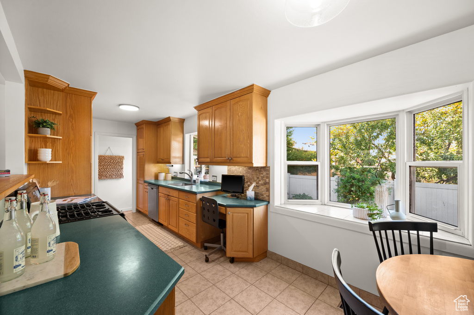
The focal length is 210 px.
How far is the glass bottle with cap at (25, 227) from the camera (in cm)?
95.1
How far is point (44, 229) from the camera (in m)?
0.955
